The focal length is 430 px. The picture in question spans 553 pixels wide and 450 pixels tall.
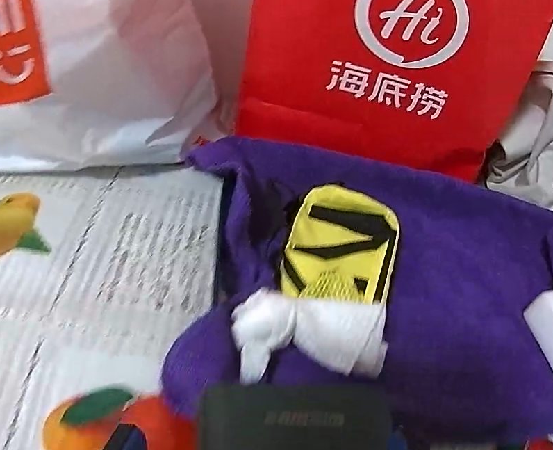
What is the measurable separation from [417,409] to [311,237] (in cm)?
13.2

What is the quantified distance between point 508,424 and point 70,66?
0.331 m

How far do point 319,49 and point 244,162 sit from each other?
0.351 ft

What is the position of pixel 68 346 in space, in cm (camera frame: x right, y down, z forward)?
(-11.6, 6.3, 21.0)

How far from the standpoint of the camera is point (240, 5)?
0.354 meters

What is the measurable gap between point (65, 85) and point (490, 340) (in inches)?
13.10

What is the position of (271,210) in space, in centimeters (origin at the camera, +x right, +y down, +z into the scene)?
(-0.3, -1.0, 27.7)

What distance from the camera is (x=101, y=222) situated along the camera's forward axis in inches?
11.08

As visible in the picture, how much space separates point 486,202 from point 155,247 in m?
0.283

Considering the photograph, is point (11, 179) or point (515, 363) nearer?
point (515, 363)

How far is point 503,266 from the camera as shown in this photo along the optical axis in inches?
13.22

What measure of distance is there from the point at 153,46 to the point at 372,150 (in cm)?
19.8

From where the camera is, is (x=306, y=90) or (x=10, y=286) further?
(x=306, y=90)

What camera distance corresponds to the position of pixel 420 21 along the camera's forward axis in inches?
11.13

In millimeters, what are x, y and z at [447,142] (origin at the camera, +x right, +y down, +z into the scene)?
(147, -77, 349)

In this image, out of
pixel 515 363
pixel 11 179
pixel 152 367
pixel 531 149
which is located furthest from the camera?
pixel 531 149

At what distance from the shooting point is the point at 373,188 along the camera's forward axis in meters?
0.341

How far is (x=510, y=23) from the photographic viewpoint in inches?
10.72

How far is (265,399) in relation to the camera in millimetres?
149

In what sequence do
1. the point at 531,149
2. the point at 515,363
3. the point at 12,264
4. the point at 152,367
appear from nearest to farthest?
1. the point at 152,367
2. the point at 12,264
3. the point at 515,363
4. the point at 531,149

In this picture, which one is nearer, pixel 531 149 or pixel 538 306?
pixel 538 306

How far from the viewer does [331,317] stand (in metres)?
0.217

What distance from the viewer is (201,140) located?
0.352 meters
